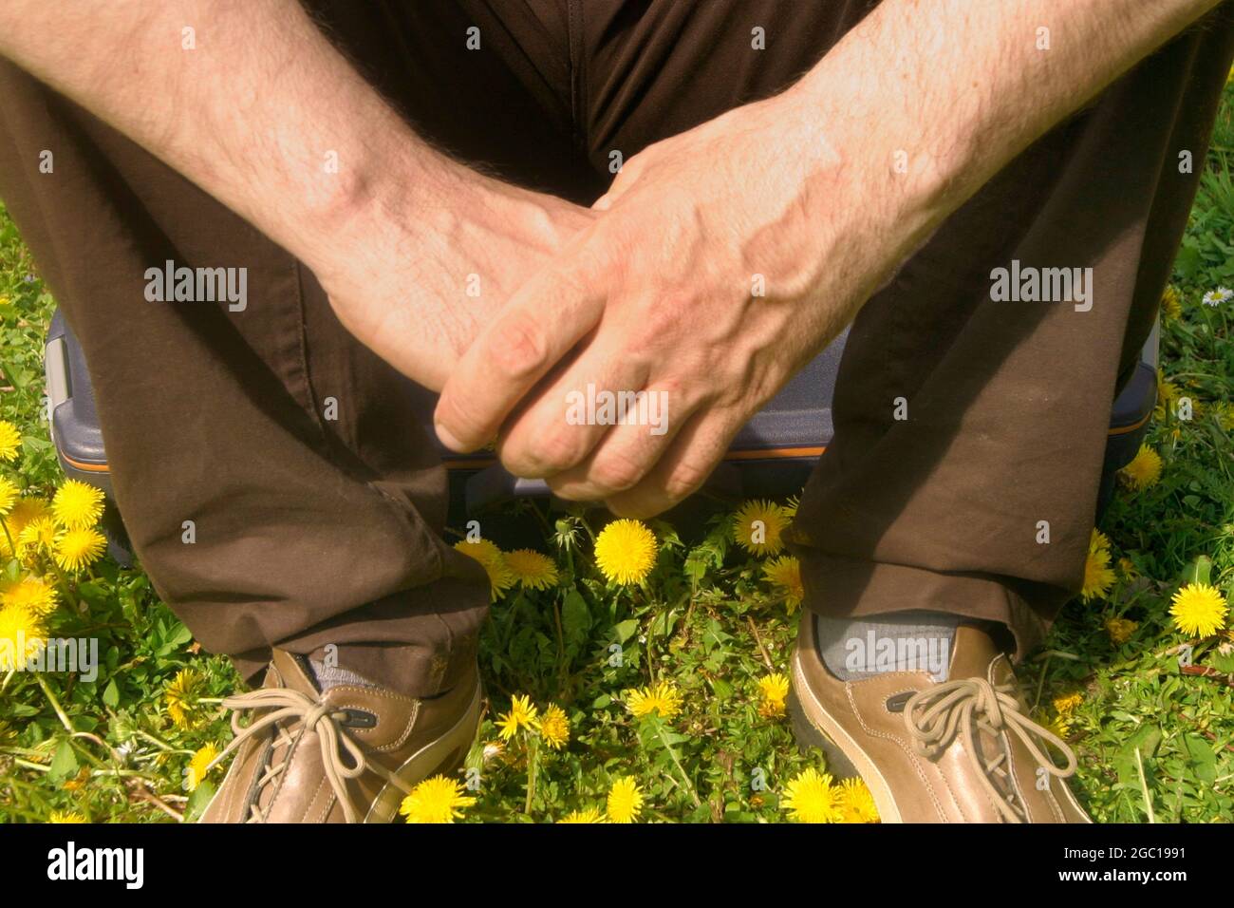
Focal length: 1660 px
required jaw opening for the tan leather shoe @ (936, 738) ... 10.6 centimetres
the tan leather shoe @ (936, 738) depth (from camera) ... 85.0 centimetres
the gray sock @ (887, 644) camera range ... 88.4 centimetres
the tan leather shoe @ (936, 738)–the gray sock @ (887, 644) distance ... 5.9 centimetres
